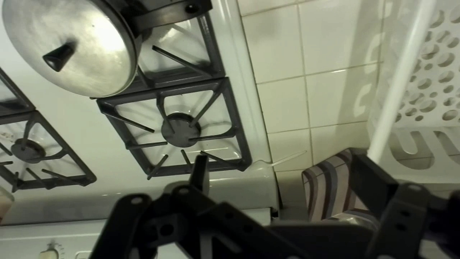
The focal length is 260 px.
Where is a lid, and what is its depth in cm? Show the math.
Location: (92, 33)
Endpoints: (15, 48), (134, 48)
Size in pixels = 134 - 15 = 119 px
Real size ≈ 15.8 cm
Depth = focal length · real size / size in pixels = 260 · 15.8 / 119 = 34.5 cm
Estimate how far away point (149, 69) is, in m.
0.466
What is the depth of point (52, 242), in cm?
59.9
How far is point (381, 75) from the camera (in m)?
0.378
